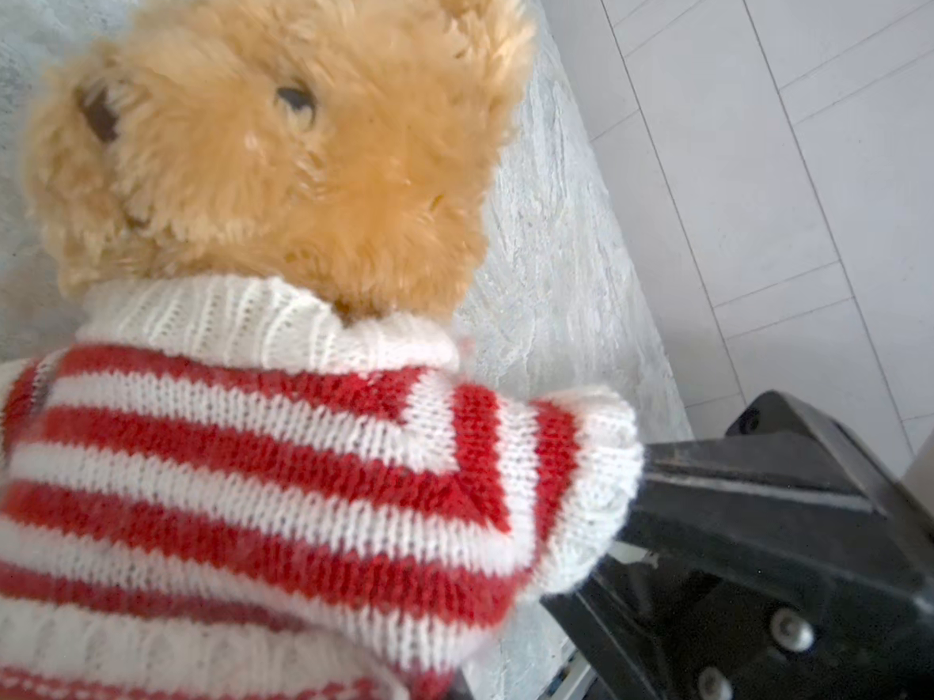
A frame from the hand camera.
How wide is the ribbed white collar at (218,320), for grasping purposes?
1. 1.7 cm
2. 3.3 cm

1

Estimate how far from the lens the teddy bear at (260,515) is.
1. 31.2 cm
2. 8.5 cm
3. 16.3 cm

2

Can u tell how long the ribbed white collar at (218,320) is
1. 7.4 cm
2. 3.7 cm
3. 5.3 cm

1

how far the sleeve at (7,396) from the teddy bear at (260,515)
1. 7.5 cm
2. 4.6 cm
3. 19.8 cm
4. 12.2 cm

1

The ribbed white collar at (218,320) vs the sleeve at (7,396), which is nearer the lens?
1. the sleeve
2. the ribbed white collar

2

